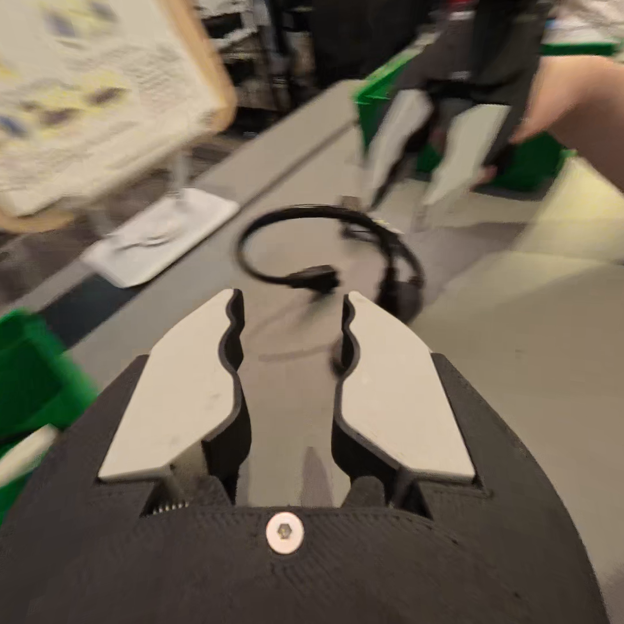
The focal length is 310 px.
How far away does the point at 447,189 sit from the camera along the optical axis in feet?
0.764

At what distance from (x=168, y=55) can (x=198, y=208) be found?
0.211m

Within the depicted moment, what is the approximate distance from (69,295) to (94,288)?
0.038 meters

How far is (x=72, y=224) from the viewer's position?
6.863ft

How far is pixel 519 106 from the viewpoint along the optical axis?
21.6 cm

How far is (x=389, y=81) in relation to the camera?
539 millimetres

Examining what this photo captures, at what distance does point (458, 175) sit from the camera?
0.755ft

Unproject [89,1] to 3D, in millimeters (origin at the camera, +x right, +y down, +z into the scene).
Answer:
(-234, -325, 318)

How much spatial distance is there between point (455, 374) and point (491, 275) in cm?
31.9

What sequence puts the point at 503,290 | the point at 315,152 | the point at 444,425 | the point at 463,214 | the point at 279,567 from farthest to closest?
1. the point at 315,152
2. the point at 463,214
3. the point at 503,290
4. the point at 444,425
5. the point at 279,567

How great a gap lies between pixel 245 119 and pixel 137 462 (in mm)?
2870

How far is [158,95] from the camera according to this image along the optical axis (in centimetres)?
37.4

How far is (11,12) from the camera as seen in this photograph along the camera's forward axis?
28.0cm

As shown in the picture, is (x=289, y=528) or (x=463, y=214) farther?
(x=463, y=214)

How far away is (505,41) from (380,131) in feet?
0.292

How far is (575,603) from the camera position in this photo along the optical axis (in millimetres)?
48

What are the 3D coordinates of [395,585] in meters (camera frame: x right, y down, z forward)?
(0.012, 0.039, 0.045)

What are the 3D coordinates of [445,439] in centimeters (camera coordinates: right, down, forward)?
(2.9, 2.8, 7.0)

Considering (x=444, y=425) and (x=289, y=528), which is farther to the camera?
(x=444, y=425)

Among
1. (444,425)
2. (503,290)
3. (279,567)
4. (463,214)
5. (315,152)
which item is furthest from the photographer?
(315,152)

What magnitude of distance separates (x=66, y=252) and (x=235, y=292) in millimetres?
2358

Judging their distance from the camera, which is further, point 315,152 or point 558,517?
point 315,152

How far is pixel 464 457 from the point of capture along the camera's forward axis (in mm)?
67
